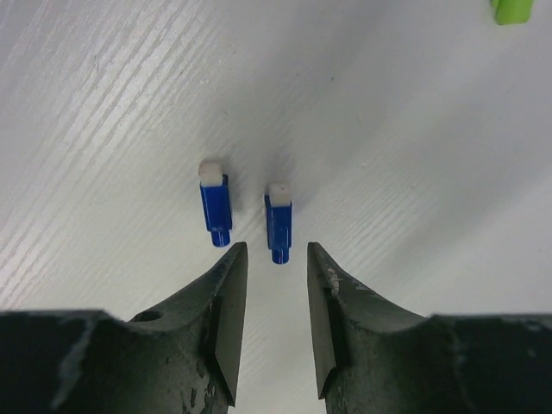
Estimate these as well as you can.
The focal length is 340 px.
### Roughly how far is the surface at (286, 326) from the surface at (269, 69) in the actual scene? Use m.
Just about 0.146 meters.

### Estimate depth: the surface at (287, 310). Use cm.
Around 19.9 centimeters.

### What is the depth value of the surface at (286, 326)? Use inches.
It's 8.1 inches away.

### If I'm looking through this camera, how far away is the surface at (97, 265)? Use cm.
It's about 16.9 centimeters away.

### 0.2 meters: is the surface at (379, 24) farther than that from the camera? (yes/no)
No

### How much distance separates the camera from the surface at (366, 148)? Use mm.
157 millimeters or so.

